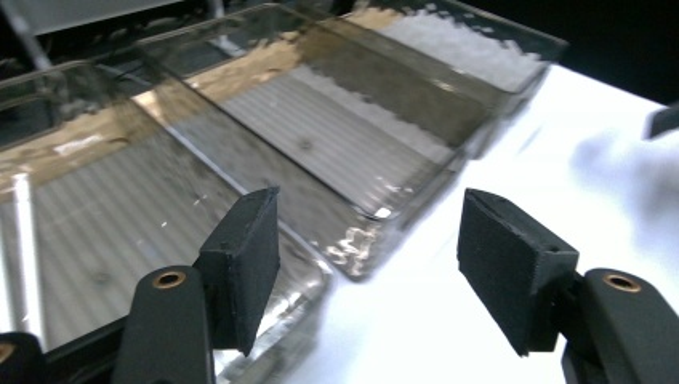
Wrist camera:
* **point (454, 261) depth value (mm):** 264
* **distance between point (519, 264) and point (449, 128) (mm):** 250
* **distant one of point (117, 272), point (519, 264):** point (117, 272)
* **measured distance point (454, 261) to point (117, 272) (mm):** 239
